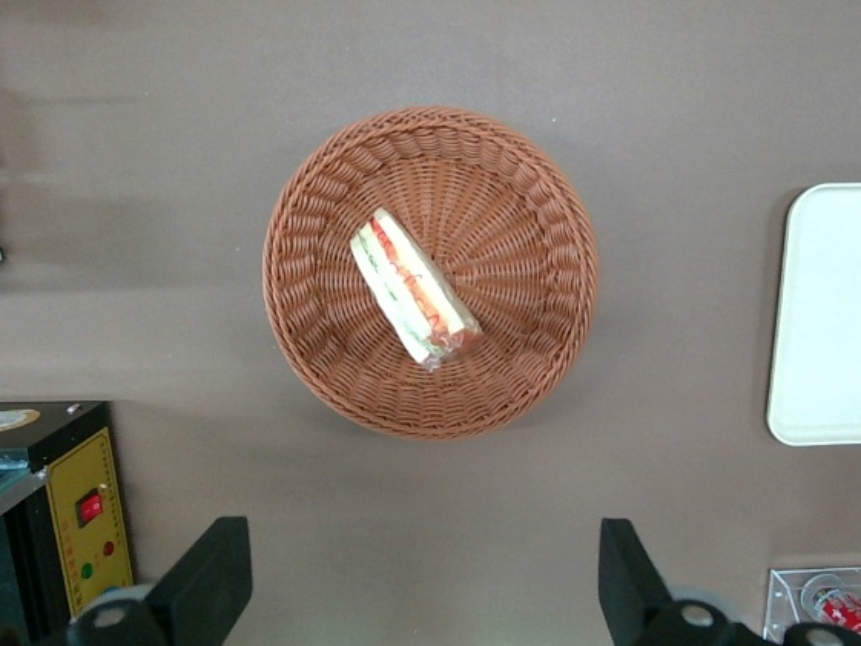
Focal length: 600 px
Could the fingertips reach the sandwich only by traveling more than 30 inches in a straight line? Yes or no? no
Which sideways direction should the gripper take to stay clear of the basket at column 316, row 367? right
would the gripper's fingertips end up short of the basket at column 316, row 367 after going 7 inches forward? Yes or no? yes
